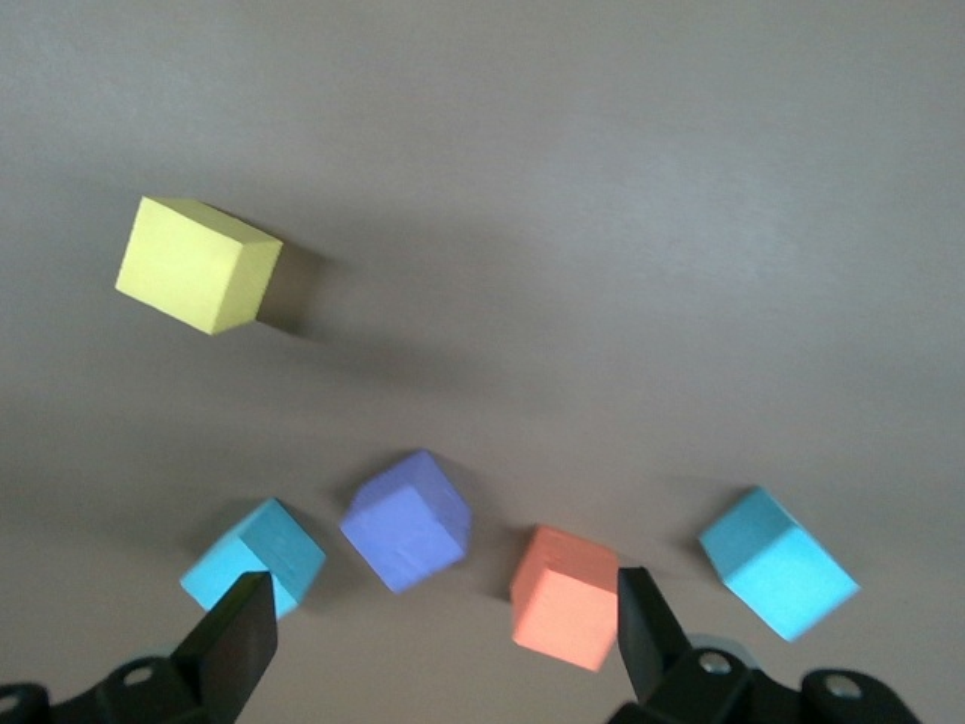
Query: Suppose a hand passes sideways just in front of the lens, blocking the cyan block at x=765, y=557 later than the orange block at x=564, y=581. From which side, right or left, did it enter?
Options: left | right
Result: left
Query: If the camera pans steadily, which direction, left or right, keeps the cyan block at x=765, y=557 in view the longest?
Options: right | left
Result: right
Query: For someone standing behind the camera and facing the same way, is the purple block at x=407, y=521 to their right or left of the yellow block at x=196, y=264?
Options: right | left
Result: right
Query: If each object's y is its pixel distance from the top edge of the image, which is nearer zero, the yellow block at x=196, y=264 or the cyan block at x=765, y=557?
Options: the cyan block | the yellow block
Result: the yellow block
Query: If the picture loses rows of pixels from its bottom, does the yellow block at x=196, y=264 outlast the cyan block at x=765, y=557?
Options: yes | no
Result: yes
Query: In standard image pixel coordinates, would the check x(the orange block at x=564, y=581) > x(the yellow block at x=196, y=264) pass?
Options: yes | no
Result: yes
